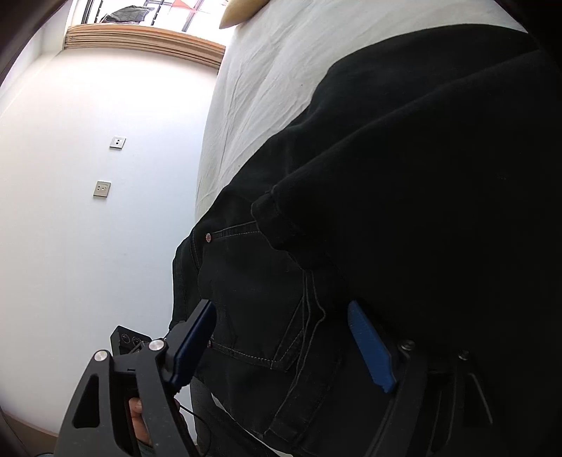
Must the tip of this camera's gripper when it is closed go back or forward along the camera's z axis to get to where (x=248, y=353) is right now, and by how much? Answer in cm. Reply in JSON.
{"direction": "forward", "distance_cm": 3.2}

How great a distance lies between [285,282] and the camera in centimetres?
14.6

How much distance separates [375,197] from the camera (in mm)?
75

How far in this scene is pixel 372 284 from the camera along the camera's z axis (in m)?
0.089

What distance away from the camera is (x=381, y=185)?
0.072 meters

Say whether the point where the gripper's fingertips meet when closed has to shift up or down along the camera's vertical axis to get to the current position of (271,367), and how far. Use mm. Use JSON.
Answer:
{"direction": "down", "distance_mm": 58}

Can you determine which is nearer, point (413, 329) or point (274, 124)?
point (413, 329)

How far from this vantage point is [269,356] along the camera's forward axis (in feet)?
0.471

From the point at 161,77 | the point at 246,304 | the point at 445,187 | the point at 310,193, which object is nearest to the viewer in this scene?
the point at 445,187

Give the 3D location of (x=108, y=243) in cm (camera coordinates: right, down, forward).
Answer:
(-89.6, 1.4, 85.5)

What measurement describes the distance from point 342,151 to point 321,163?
11 mm

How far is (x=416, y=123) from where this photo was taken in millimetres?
57

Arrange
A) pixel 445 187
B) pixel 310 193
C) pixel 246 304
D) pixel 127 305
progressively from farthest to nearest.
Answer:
pixel 127 305
pixel 246 304
pixel 310 193
pixel 445 187

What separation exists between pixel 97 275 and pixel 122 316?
247 mm

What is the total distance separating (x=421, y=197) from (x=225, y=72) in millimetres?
582

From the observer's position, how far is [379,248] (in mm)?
80

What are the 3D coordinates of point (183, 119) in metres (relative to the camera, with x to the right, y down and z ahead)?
(-0.711, -0.888, 1.276)

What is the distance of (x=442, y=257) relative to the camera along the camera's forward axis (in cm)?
6.2

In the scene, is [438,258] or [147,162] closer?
[438,258]

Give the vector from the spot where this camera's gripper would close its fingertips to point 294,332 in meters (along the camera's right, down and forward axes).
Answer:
(0.008, 0.023, 0.003)

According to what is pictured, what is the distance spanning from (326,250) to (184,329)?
0.250 feet

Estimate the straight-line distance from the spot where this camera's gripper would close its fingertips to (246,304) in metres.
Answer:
0.051

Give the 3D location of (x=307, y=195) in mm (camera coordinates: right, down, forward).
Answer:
(12, -20, 93)

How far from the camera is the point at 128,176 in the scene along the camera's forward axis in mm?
973

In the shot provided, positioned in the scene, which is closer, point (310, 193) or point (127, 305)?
point (310, 193)

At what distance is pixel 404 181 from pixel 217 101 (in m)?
0.475

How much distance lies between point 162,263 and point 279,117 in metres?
1.068
